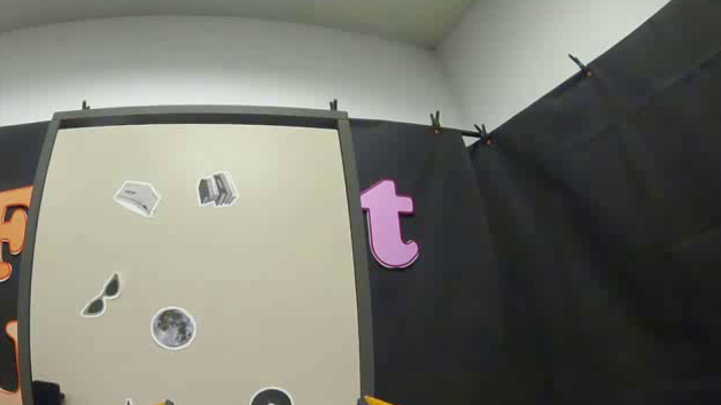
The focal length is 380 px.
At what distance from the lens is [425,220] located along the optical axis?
121.8 centimetres

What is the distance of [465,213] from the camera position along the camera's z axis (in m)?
1.23

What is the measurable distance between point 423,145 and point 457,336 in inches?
29.77

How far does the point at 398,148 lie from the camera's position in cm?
130.5

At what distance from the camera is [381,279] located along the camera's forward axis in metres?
1.08

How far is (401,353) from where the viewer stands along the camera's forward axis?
1012mm

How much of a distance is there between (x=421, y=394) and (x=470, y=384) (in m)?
0.18

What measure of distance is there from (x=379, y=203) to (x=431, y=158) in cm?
31.0

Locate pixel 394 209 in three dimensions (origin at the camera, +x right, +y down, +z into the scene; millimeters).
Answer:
(109, 23, 1196)

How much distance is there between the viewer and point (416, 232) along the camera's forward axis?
118.9 cm

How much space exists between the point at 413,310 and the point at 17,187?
126.9cm

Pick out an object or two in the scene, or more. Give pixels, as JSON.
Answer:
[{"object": "shoe cabinet", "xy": [202, 280]}]

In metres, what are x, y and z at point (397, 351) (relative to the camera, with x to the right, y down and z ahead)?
(0.127, 0.484, 1.010)

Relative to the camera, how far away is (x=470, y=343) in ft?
3.57

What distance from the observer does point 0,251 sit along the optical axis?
0.66 metres
